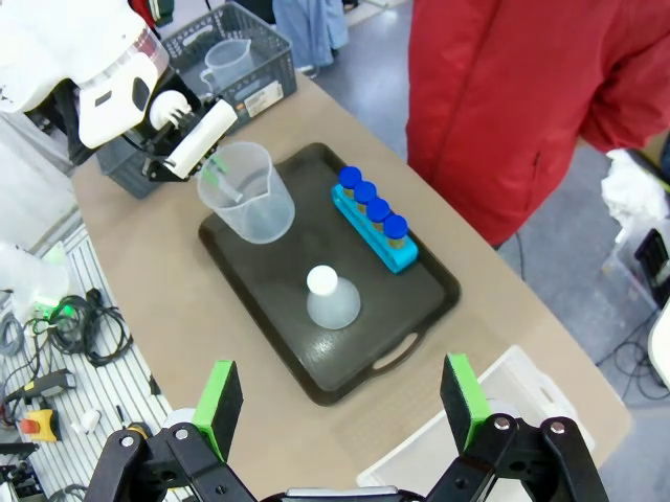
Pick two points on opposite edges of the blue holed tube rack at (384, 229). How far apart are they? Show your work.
Physical size ~ 17.1 cm
Opposite edges: (339, 175), (412, 262)
Size in pixels = sqrt((412 - 339)**2 + (262 - 175)**2) = 114 px
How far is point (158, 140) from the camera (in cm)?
31.8
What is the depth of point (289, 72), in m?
0.717
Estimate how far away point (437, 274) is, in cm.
59.3
